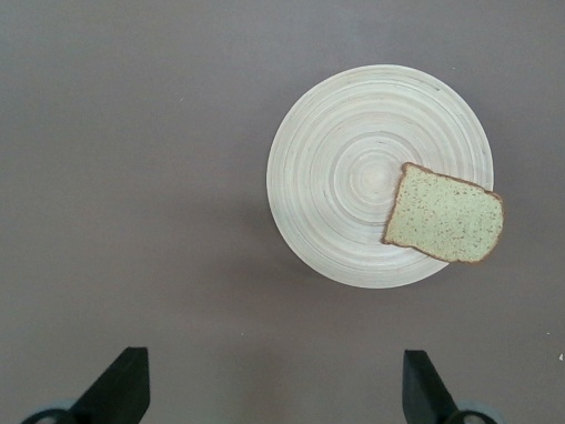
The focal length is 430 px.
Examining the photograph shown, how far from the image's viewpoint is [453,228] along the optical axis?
54.8 cm

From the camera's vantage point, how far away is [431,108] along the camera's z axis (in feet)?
1.777

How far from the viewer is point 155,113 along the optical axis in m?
0.608

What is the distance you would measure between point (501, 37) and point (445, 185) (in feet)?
0.688

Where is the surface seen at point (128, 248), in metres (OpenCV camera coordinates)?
(-0.230, 0.053, 0.657)

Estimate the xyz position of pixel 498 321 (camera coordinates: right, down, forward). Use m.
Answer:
(0.319, 0.161, 0.621)

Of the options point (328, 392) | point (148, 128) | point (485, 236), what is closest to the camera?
point (485, 236)

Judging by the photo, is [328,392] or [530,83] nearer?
[530,83]

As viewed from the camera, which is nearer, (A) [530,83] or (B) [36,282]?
(A) [530,83]

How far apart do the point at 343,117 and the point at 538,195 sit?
295 mm

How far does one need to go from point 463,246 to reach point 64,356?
63.0cm

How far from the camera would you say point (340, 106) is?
21.98 inches

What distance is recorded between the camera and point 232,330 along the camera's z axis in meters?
0.669

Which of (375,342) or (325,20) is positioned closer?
(325,20)

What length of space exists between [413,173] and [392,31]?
190mm

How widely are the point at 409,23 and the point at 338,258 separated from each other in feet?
1.077

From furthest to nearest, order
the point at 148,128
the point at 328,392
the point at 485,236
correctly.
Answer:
the point at 328,392, the point at 148,128, the point at 485,236

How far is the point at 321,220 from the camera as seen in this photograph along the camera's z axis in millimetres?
599

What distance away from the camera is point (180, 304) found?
0.668m

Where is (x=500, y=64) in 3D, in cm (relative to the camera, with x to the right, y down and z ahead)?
(28.8, -19.5, 54.6)

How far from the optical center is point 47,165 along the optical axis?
2.105 ft

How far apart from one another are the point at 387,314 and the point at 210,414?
0.328 metres

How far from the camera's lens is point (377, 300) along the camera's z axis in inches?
25.03
